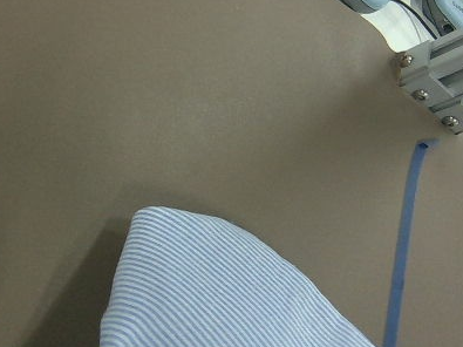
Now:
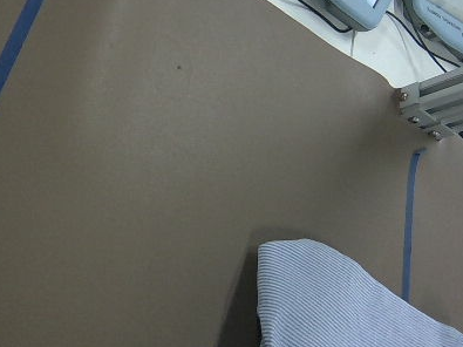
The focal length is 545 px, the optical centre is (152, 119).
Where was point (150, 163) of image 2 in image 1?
out of view
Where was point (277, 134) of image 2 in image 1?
[195, 65]
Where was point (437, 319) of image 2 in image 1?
out of view
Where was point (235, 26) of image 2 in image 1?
out of view
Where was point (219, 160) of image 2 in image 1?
[82, 76]
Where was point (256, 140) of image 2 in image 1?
[156, 64]
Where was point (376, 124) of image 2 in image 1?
[363, 92]
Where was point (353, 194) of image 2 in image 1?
[314, 179]
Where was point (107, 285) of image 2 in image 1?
out of view
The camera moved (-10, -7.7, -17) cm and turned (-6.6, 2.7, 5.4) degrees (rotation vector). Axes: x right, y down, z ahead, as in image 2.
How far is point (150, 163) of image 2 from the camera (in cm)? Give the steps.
Match in image 1: out of view, so can't triangulate
Estimated depth ≈ 38.9 cm
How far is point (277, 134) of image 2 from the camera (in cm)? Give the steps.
Match in image 1: (195, 65)
Lens distortion: small
Corrected for the turn = (195, 65) rotated by (6.6, -2.7, -5.4) degrees = (161, -2)
Disparity in y = -2 − 134 = -136 px
Pixels from centre = -2 − 119 = -121 px
Depth = (focal length × move down − pixels from centre × move ahead) / disparity = (545 × (-7.7) − (-121) × (-17)) / (-136) = (-4196.5 − 2057) / (-136) = -6253.5 / (-136) = 46.0 cm
